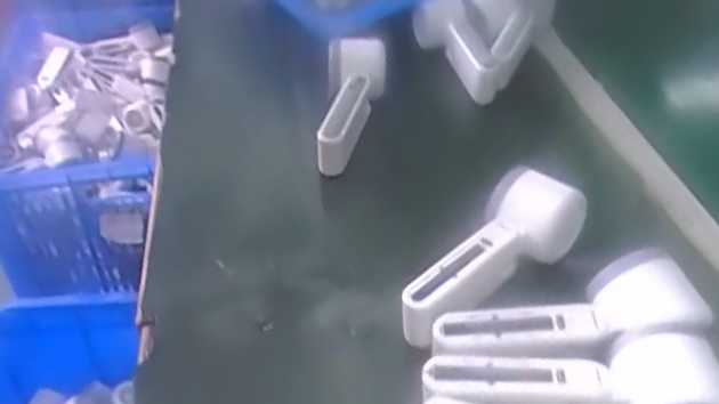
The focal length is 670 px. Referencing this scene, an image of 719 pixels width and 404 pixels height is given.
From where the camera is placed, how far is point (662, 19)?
1087mm

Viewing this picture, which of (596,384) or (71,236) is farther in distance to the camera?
(71,236)

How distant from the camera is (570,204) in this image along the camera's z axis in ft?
1.53

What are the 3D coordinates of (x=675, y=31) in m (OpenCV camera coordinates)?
(0.524, -0.284, 1.120)

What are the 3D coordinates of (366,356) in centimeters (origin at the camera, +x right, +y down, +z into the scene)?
(0.5, 10.3, 44.8)

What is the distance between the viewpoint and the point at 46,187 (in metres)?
0.98

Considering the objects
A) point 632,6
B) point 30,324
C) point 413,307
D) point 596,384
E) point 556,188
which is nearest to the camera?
point 596,384

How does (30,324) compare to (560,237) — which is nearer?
(560,237)

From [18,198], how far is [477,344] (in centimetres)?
81.1

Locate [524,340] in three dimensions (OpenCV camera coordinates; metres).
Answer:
(0.097, 0.082, 0.397)

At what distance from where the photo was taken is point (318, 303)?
45.9 centimetres

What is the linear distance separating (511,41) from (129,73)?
78.1cm

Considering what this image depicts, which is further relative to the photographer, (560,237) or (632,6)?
(632,6)

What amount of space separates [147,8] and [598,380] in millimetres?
948

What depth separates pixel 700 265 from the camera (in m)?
0.49

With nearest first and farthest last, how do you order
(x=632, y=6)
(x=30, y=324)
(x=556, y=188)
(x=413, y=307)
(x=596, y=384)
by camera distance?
(x=596, y=384) < (x=413, y=307) < (x=556, y=188) < (x=30, y=324) < (x=632, y=6)

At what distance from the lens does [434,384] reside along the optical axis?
377mm

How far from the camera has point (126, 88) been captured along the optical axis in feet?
3.71

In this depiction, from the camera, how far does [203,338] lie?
461 millimetres

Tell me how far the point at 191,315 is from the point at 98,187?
62.4cm

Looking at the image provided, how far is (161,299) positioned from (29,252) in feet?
2.35

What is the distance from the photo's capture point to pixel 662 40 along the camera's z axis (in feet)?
3.71

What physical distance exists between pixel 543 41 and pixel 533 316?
0.38 meters
